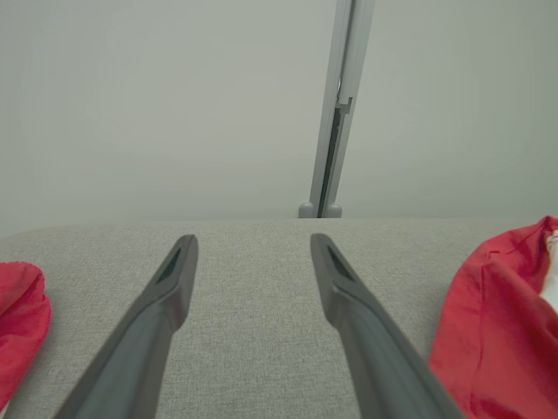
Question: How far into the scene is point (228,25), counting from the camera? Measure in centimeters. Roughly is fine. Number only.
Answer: 57

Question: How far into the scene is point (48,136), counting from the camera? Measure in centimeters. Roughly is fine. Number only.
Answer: 60

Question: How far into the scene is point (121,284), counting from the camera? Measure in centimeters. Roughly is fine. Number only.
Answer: 27

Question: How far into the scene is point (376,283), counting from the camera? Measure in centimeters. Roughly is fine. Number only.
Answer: 30

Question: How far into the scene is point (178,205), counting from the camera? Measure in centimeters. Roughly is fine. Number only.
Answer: 73

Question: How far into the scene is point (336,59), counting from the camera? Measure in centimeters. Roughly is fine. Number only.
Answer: 63

